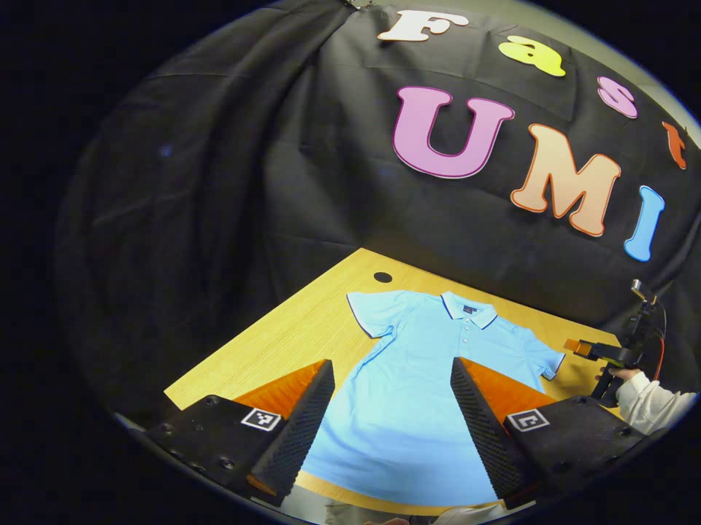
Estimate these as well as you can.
Quick one: the shirt seen at <433, 380> or point <326, 238>, which is farther out from the camera?
point <326, 238>

